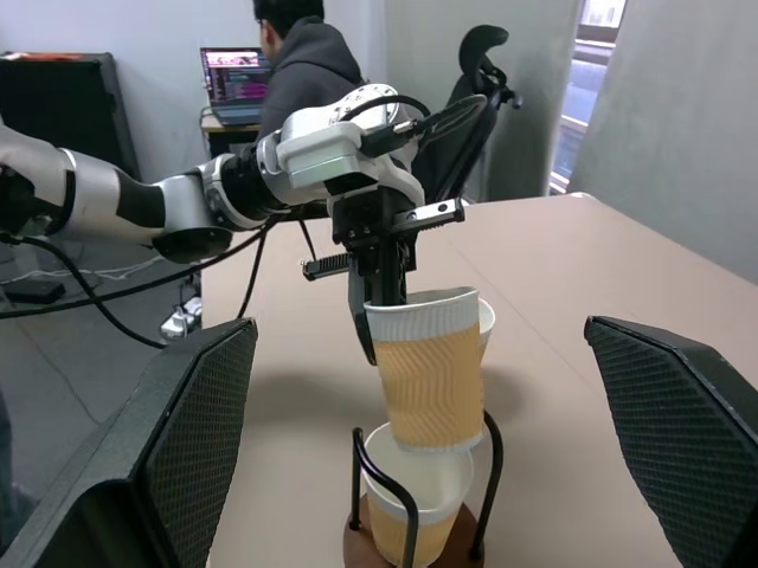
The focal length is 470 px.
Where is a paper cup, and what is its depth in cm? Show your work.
Position in the image: (424, 337)
Edge pixels: (381, 376), (479, 367)
Span in the image = sqrt((479 - 381)^2 + (376 - 367)^2) = 98 px
True span ≈ 5.7 cm
Distance = focal length * true span / span in the image = 470 * 5.7 / 98 = 27.3 cm
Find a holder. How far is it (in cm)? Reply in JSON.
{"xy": [477, 544], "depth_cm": 30.8}
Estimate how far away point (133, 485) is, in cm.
5.7
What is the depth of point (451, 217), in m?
0.296
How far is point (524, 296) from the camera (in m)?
0.622
